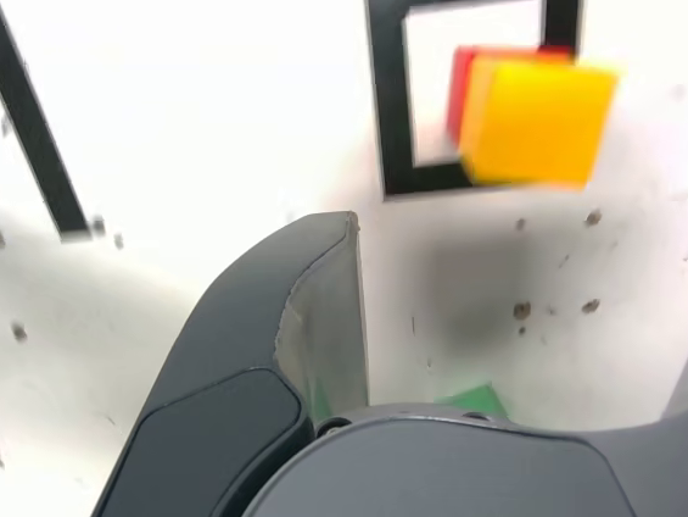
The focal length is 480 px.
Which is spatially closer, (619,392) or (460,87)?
(460,87)

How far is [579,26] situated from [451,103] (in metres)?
0.066

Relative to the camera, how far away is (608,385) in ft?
0.989

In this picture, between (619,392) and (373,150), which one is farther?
(619,392)

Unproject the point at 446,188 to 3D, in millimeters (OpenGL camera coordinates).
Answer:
(55, 37, -252)

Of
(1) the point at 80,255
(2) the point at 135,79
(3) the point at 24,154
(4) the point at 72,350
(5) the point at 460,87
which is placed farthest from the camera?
(4) the point at 72,350

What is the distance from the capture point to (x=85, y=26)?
8.98 inches

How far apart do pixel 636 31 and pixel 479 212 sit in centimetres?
10.9

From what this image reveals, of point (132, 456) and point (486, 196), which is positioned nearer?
point (132, 456)

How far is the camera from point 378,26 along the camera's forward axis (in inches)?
8.67

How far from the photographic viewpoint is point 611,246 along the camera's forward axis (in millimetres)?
260

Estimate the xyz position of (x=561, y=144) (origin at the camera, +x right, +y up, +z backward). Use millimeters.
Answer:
(73, 38, -158)

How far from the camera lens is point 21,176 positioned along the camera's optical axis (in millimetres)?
263

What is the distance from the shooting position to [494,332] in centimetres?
28.9

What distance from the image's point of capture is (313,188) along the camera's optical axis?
256mm

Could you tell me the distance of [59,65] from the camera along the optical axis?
0.236m

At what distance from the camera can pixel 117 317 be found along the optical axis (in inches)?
11.86

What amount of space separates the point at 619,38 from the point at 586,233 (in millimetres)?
98

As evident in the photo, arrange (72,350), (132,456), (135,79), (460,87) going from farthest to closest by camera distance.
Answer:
(72,350)
(135,79)
(460,87)
(132,456)

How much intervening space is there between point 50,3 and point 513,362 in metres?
0.317

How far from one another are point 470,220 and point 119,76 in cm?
19.5

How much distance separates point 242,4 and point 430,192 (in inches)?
5.06

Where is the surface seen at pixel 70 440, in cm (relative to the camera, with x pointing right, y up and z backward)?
(-20.4, -13.5, -35.3)
